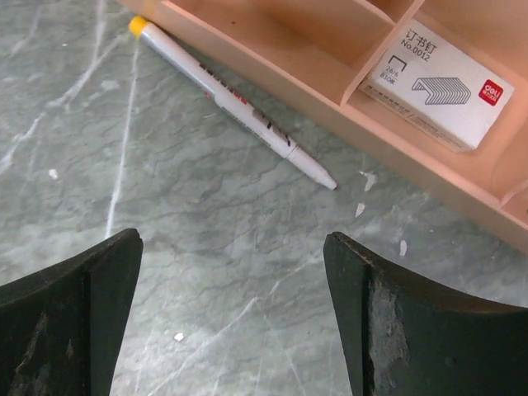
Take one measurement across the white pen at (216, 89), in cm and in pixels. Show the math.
Actual span ~ 12.9 cm
Edge pixels: (132, 20), (335, 187)
Span in the image = sqrt((335 - 132)**2 + (187 - 20)**2) = 263 px
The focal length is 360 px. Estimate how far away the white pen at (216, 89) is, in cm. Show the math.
Distance from the camera = focal length * actual span / span in the image = 360 * 12.9 / 263 = 17.7 cm
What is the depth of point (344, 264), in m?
0.115
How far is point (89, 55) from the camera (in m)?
0.181
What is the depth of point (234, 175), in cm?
18.7
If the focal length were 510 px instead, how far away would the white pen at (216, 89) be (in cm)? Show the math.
Distance from the camera = focal length * actual span / span in the image = 510 * 12.9 / 263 = 25.0 cm
